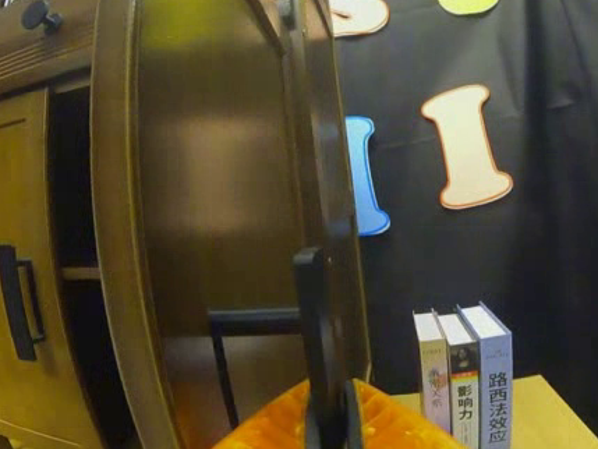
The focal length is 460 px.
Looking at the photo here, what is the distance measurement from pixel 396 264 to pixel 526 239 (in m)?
0.298

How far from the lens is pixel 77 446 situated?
1.417 ft

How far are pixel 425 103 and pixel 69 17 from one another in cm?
79.1

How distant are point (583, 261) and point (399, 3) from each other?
0.840 metres

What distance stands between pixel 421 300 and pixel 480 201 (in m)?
0.282

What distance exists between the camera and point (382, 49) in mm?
999

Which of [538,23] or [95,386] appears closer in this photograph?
[95,386]

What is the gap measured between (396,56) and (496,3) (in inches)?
12.27

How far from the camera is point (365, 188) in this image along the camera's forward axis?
1001 mm

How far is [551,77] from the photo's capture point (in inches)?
32.37

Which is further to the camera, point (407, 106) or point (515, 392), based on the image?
point (407, 106)

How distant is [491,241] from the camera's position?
2.994 ft

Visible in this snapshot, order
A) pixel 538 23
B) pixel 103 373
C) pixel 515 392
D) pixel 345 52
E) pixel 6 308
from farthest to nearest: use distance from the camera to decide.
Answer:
pixel 345 52 → pixel 538 23 → pixel 515 392 → pixel 103 373 → pixel 6 308

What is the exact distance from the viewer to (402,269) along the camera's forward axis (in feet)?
3.213

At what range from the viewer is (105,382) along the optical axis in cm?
45.6

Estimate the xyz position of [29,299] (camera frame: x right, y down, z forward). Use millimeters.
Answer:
(-290, 98, 414)

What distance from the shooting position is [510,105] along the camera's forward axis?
34.71 inches

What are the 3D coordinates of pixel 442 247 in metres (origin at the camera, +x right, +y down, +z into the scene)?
(0.315, 0.062, 0.948)

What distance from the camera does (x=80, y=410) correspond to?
422mm

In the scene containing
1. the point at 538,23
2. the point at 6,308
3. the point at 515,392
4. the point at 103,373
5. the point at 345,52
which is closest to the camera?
the point at 6,308

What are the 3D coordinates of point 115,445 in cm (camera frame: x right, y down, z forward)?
(-21.8, 30.0, 43.5)

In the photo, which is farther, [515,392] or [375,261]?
[375,261]

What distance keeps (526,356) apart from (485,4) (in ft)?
3.178
